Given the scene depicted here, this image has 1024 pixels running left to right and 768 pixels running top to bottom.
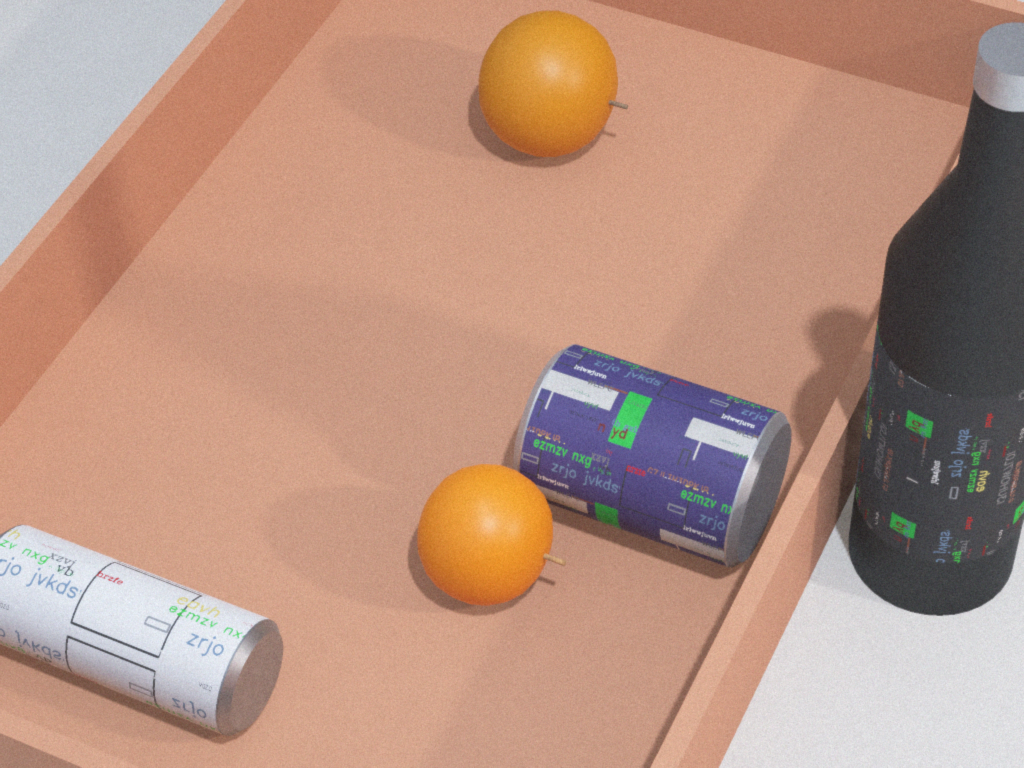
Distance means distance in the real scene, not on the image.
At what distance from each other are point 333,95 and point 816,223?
27.9cm

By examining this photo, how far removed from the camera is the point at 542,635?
1.045 meters

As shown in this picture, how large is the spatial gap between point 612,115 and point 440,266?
14.5cm

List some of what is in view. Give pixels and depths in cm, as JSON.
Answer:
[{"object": "bottle", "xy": [952, 371], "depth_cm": 92.8}]

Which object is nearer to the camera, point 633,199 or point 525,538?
point 525,538

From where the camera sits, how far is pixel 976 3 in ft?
3.987

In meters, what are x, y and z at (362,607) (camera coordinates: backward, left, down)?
(-1.058, 0.068, 0.102)

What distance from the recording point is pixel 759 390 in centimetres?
113.7

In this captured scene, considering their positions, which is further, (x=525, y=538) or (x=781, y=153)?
(x=781, y=153)

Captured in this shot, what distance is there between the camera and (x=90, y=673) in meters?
1.006

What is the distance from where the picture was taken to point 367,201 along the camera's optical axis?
1232 millimetres

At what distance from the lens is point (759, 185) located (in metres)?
1.232

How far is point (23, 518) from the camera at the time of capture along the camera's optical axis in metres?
1.097

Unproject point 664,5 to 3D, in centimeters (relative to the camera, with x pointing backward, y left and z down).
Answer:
(-131.2, -8.6, -21.4)

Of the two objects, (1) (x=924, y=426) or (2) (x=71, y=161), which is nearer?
(1) (x=924, y=426)

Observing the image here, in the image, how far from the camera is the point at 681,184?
4.047ft

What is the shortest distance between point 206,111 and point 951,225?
47.6 cm

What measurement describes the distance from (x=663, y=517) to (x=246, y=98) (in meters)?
0.384
